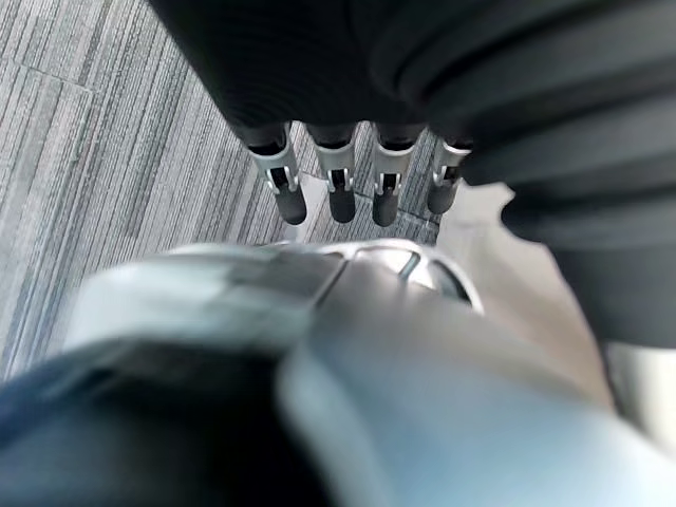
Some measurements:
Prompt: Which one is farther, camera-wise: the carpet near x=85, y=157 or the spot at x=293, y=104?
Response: the carpet near x=85, y=157

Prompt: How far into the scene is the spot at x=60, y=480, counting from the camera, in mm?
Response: 50 mm

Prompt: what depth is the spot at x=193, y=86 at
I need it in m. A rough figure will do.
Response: 0.44 m

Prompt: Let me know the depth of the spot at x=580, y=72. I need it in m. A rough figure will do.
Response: 0.04 m

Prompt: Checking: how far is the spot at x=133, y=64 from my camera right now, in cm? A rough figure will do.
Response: 42 cm

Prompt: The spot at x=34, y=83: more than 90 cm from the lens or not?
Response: no

